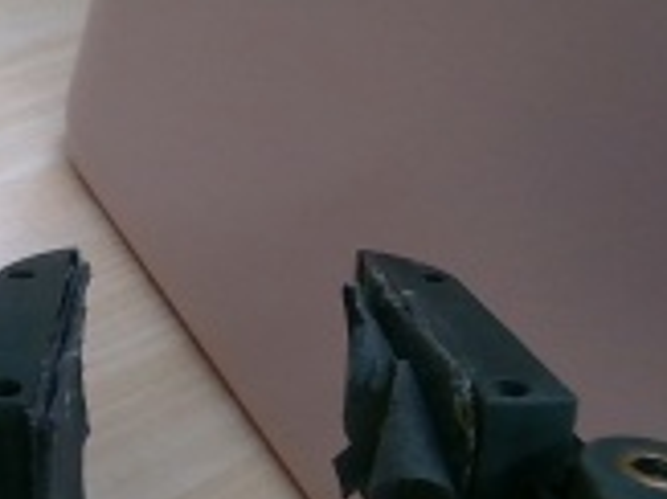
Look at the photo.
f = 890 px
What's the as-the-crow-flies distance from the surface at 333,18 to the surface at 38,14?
approximately 0.128 m
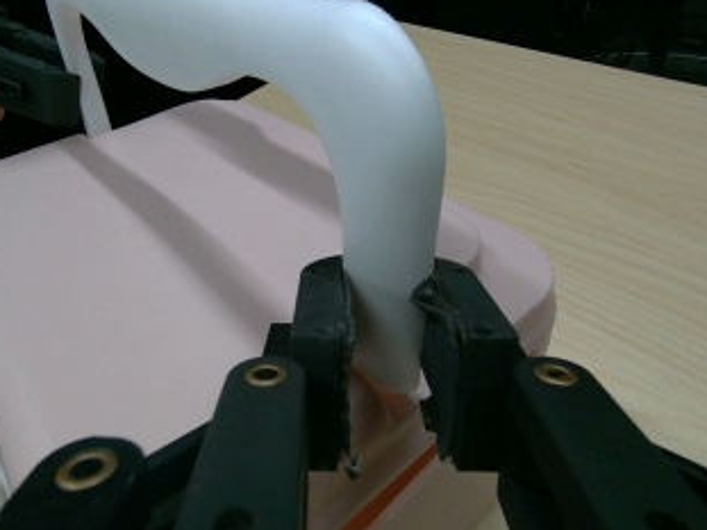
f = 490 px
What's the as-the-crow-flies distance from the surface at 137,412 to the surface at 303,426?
approximately 0.060 m
